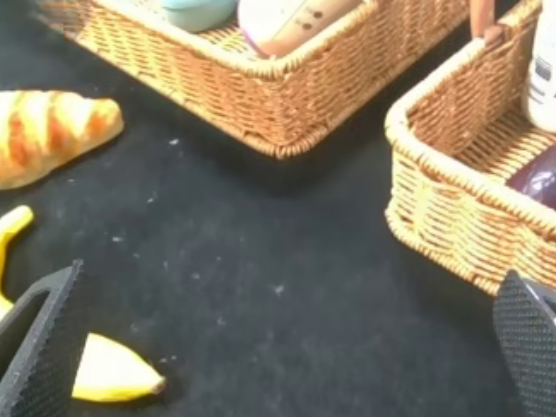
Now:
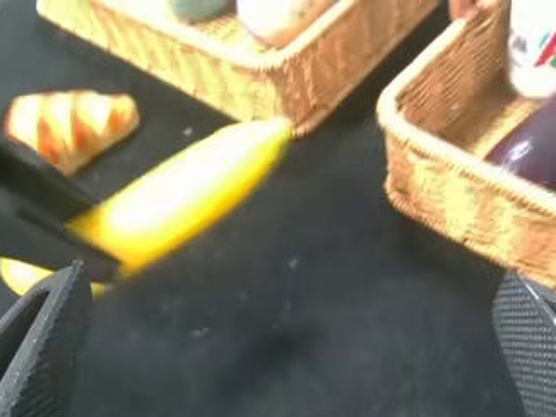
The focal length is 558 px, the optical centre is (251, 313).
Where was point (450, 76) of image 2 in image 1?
[465, 98]
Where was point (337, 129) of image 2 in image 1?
[336, 151]
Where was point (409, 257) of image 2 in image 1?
[411, 291]
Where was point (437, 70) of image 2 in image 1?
[452, 90]
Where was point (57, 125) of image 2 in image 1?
[31, 123]
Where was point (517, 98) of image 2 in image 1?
[534, 130]
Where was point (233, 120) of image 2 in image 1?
[224, 132]
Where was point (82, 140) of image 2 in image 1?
[58, 142]
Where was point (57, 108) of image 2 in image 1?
[33, 105]
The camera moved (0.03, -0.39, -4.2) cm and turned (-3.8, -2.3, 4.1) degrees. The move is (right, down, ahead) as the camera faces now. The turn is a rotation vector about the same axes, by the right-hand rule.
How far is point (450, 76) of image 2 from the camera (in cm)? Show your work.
Same point in image 1: (465, 98)
Lens distortion: small
With the camera's turn undone = (465, 98) rotated by (3.8, 2.3, -4.1) degrees = (480, 34)
Disparity in y = 34 - 76 = -42 px
Pixels from centre = 34 - 313 = -279 px
Depth = (focal length * move down - pixels from centre * move ahead) / disparity = (558 * (-0.39) - (-279) * (-4.2)) / (-42) = (-217.62 - 1171.8) / (-42) = -1389.42 / (-42) = 33.1 cm
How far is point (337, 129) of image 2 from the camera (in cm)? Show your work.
Same point in image 1: (336, 151)
Lens distortion: small
With the camera's turn undone = (336, 151) rotated by (3.8, 2.3, -4.1) degrees = (348, 102)
Disparity in y = 102 - 129 = -27 px
Pixels from centre = 102 - 313 = -211 px
Depth = (focal length * move down - pixels from centre * move ahead) / disparity = (558 * (-0.39) - (-211) * (-4.2)) / (-27) = (-217.62 - 886.2) / (-27) = -1103.82 / (-27) = 40.9 cm
